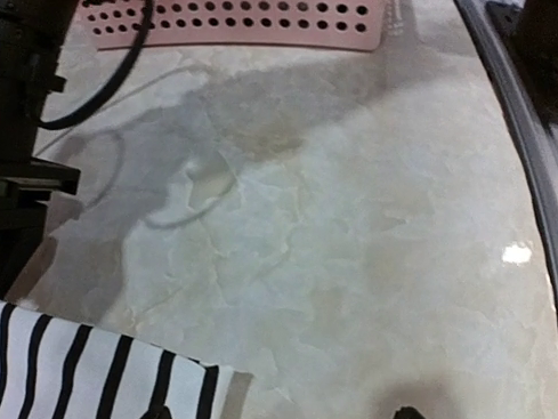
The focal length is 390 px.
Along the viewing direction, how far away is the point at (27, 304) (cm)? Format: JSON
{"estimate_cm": 18.1}
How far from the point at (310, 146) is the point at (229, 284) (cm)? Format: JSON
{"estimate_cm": 9.8}
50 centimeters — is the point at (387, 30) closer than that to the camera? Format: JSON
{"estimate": true}
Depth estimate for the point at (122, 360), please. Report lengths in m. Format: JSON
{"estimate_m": 0.149}
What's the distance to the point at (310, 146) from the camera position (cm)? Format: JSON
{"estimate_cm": 23.2}
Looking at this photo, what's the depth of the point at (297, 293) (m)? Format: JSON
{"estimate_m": 0.177}
